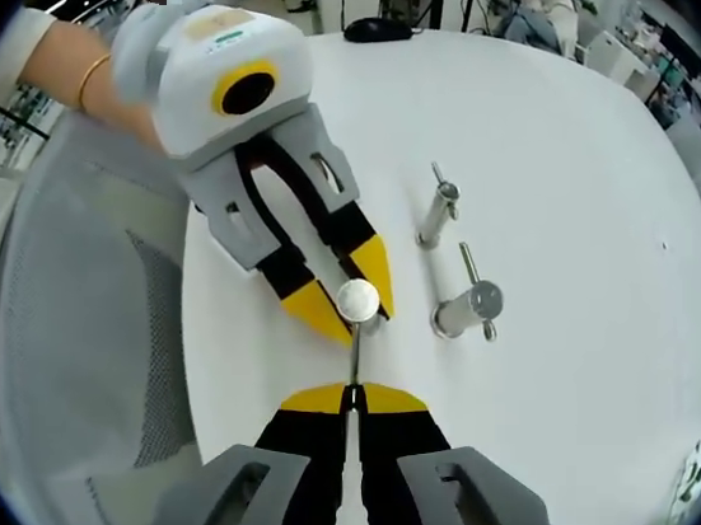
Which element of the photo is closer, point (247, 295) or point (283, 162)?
point (283, 162)

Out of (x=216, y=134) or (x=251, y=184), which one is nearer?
(x=216, y=134)

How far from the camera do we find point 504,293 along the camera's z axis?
0.178 m

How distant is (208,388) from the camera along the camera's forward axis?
164 millimetres

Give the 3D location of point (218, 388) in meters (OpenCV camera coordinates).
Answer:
(-0.096, 0.092, 0.165)

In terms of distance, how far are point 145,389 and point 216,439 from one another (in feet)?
0.513

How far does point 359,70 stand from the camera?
0.930ft

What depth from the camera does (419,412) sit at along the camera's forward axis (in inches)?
3.06

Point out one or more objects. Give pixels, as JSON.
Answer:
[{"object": "thin cotter pin", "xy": [355, 357]}]

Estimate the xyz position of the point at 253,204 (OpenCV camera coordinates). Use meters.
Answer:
(-0.047, -0.029, 0.125)

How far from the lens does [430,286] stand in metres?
0.184

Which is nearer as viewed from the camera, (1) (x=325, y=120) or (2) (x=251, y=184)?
(2) (x=251, y=184)

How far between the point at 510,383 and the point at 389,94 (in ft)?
0.993

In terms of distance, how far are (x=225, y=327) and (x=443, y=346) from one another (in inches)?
6.12

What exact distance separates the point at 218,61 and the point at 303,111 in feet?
0.228

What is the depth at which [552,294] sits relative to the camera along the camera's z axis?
0.572ft

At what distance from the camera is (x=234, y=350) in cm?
17.5

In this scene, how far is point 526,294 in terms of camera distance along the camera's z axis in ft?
0.579
